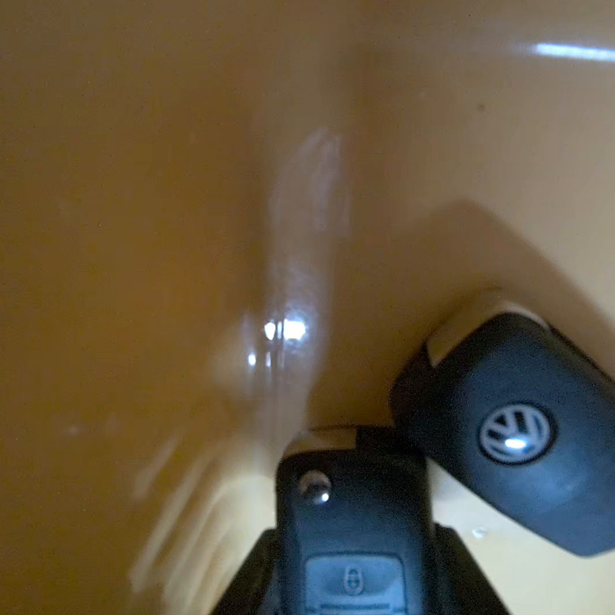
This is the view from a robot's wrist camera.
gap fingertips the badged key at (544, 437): 5 centimetres
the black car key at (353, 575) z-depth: 8 centimetres
